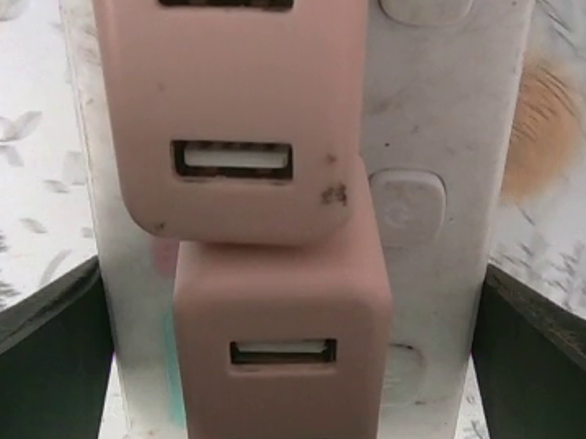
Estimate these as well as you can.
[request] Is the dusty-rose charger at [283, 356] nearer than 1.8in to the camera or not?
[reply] Nope
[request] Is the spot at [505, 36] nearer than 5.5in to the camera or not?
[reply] Yep
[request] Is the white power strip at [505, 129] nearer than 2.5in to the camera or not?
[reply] Nope
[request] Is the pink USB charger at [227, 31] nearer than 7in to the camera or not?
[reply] Yep
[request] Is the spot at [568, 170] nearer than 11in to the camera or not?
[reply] Yep
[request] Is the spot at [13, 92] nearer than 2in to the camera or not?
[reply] Nope
